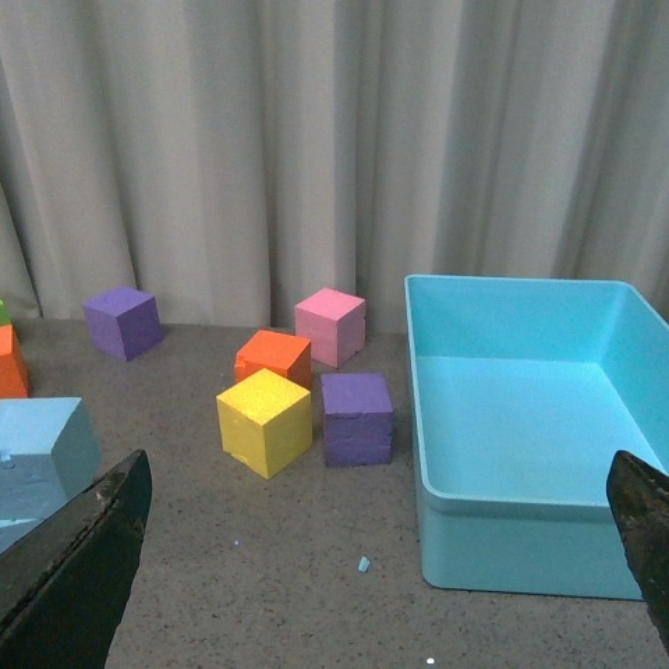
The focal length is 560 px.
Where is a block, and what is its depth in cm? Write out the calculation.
Position in the image: (264, 411)
Opposite edges: (226, 450), (306, 389)
Size in pixels = sqrt((306 - 226)**2 + (450 - 389)**2) = 101 px
Actual size ~ 9.2 cm
Depth = focal length * actual size / size in pixels = 560 * 9.2 / 101 = 51.0 cm
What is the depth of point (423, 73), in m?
0.590
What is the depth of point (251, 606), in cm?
37.7
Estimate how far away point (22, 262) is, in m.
0.715
